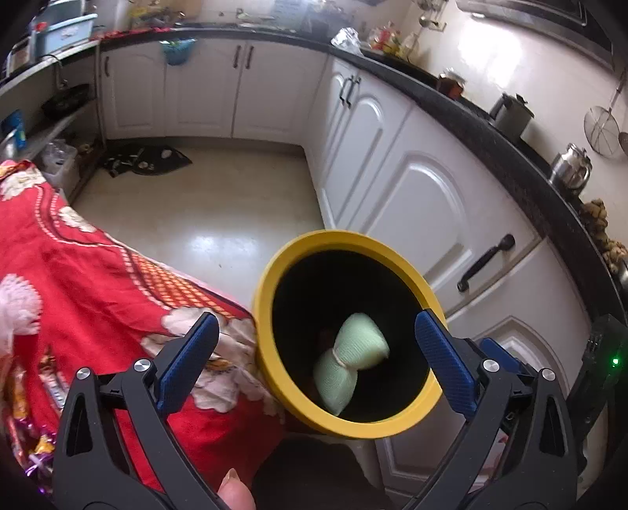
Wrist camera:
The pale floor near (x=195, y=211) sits nine hundred seventy-six millimetres from the camera.
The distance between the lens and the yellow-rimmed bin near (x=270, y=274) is two hundred fifty-four millimetres.
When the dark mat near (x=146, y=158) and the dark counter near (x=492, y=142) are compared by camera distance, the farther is the dark mat.
